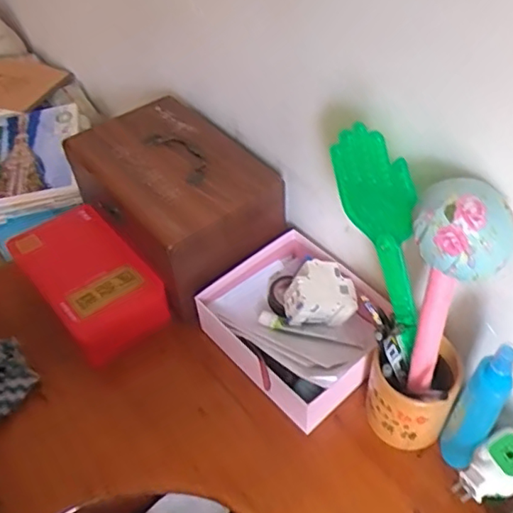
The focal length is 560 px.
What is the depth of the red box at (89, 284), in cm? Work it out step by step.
Endpoints: (48, 220), (139, 340)
Actual size: about 19.4 cm
Size in the image = sqrt((139 - 48)^2 + (340 - 220)^2) = 151 px
Depth = focal length * actual size / size in the image = 560 * 19.4 / 151 = 71.9 cm
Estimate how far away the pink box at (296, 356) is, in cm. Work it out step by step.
Endpoints: (239, 264), (359, 387)
Actual size: about 21.1 cm
Size in the image = sqrt((359 - 239)^2 + (387 - 264)^2) = 172 px
Depth = focal length * actual size / size in the image = 560 * 21.1 / 172 = 68.7 cm
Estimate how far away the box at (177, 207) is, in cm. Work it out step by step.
Endpoints: (121, 114), (241, 263)
Actual size: about 25.5 cm
Size in the image = sqrt((241 - 121)^2 + (263 - 114)^2) = 191 px
Depth = focal length * actual size / size in the image = 560 * 25.5 / 191 = 74.8 cm
